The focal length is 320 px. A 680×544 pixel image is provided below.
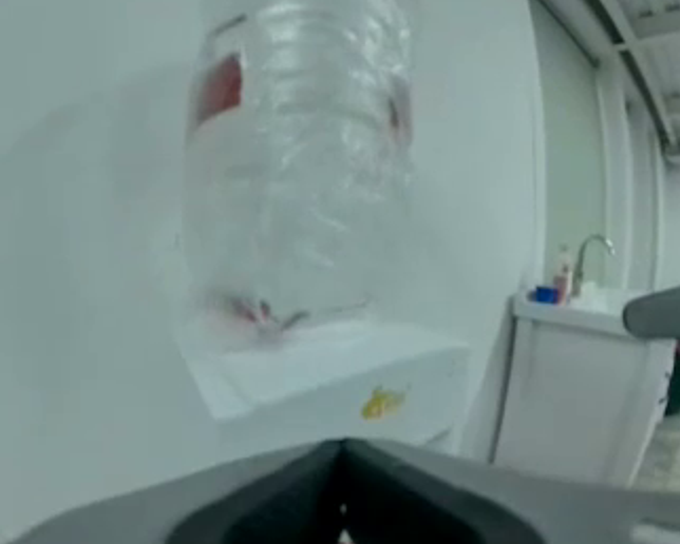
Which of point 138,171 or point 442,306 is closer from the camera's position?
point 138,171

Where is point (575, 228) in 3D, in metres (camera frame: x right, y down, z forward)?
(1.476, -0.282, 1.740)

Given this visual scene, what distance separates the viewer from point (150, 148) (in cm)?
42.8

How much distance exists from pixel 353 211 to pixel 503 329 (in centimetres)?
91.6

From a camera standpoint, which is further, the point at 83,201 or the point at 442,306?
the point at 442,306

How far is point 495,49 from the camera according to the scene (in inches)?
37.17

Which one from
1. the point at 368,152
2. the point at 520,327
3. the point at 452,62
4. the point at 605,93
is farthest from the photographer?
the point at 605,93

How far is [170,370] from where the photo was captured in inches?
18.05

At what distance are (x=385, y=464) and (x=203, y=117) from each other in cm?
33.2

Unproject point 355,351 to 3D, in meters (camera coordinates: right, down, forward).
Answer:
(0.016, 0.080, 0.315)

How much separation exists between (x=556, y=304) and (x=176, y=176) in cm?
112.5

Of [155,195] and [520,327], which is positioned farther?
[520,327]

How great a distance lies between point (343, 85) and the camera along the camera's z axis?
1.045 ft

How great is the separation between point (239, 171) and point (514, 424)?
116.8 cm

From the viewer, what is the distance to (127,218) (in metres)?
0.421

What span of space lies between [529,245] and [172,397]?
3.964 feet

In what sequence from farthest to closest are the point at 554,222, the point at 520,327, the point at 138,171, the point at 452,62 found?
the point at 554,222
the point at 520,327
the point at 452,62
the point at 138,171

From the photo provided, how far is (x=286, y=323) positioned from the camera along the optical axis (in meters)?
0.323

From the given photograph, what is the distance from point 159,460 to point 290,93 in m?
0.583

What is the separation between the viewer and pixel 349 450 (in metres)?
0.096

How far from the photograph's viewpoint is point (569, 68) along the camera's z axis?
1788mm

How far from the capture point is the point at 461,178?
0.847m

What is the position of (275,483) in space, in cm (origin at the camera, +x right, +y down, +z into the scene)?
(-1.7, 5.7, 7.4)
